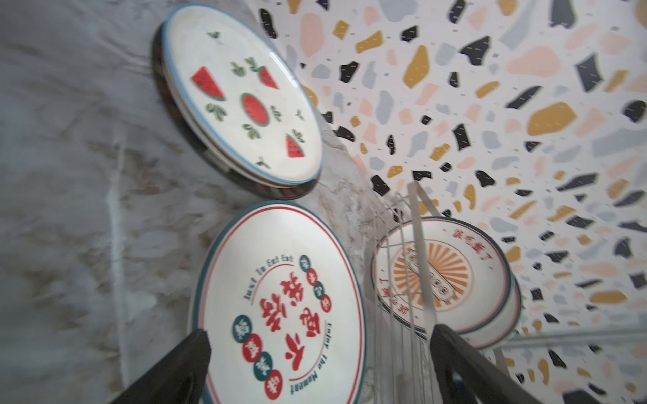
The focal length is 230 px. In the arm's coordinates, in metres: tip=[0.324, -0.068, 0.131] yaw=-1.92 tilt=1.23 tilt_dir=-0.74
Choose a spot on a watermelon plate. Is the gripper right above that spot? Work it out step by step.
Watermelon plate: pixel (245, 101)
Spot straight below the gripper: (190, 359)
Gap right in the picture: about -0.024 m (measured in the arm's xy plane; from this camera angle, the point appears right of the landing spot)
Gap up in the picture: about 0.234 m
Picture right, in the arm's axes = (cos(yaw), sin(yaw)) = (cos(-1.92), sin(-1.92)) = (-0.342, -0.940)
Picture up, in the arm's axes = (-sin(yaw), cos(yaw)) = (0.940, -0.342)
Move = gap right * picture right + gap up * picture up = -0.024 * (-0.342, -0.940) + 0.234 * (0.940, -0.342) = (0.228, -0.057) m
Target = tip + move = (0.324, -0.068) + (0.228, -0.057) = (0.552, -0.125) m
Length of the move = sqrt(0.228^2 + (-0.057)^2) = 0.235 m
Lined up (within 0.02 m)? 0.235 >= 0.02, so no
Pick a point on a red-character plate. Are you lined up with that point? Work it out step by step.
Red-character plate: pixel (280, 300)
Spot straight below the gripper: (190, 359)
Gap right in the picture: about 0.058 m
Gap up in the picture: about 0.045 m
Picture right, in the arm's axes = (cos(yaw), sin(yaw)) = (cos(-1.92), sin(-1.92)) = (-0.342, -0.940)
Picture up, in the arm's axes = (-sin(yaw), cos(yaw)) = (0.940, -0.342)
Move = gap right * picture right + gap up * picture up = 0.058 * (-0.342, -0.940) + 0.045 * (0.940, -0.342) = (0.022, -0.070) m
Target = tip + move = (0.324, -0.068) + (0.022, -0.070) = (0.346, -0.138) m
Length of the move = sqrt(0.022^2 + (-0.070)^2) = 0.073 m
Lined up (within 0.02 m)? 0.073 >= 0.02, so no
